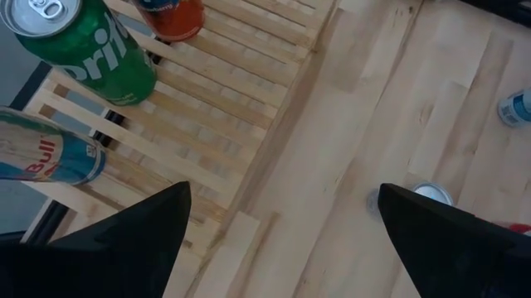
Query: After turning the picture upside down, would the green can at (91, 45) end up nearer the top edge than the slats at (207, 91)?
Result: No
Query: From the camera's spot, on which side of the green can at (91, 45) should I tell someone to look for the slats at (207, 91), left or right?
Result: Right
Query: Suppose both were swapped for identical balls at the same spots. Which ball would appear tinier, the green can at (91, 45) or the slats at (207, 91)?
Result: The slats
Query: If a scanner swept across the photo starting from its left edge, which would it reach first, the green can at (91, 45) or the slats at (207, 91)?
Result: The green can
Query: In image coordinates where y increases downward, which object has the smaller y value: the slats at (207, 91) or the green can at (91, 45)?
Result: The green can
